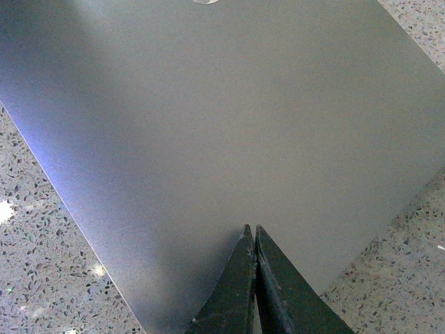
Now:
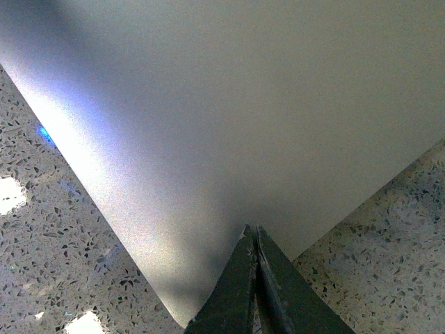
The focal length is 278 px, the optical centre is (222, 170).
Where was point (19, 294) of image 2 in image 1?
[14, 314]
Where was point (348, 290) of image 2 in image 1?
hidden
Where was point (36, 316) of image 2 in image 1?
out of view
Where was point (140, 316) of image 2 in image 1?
out of view
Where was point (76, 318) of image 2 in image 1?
out of view
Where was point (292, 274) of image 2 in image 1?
on the gripper
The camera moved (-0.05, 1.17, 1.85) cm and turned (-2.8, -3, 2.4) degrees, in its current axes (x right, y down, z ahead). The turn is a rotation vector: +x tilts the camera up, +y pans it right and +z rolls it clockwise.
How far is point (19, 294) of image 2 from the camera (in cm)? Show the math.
In image 1: (14, 314)
Lens distortion: small
With the camera's turn undone = (14, 314) rotated by (2.8, 3, -2.4) degrees = (46, 300)
Parallax in x = 46 − 19 = 27 px
Pixels from centre = 46 − 222 = -176 px
Depth = (focal length × move right − pixels from centre × move ahead) ÷ parallax = (278 × (-0.05) − (-176) × 1.85) ÷ 27 = (-13.9 − (-325.6)) ÷ 27 = 311.7 ÷ 27 = 11.5 cm
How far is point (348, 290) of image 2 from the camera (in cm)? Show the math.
In image 1: hidden, so can't triangulate
Depth ≈ 12.0 cm
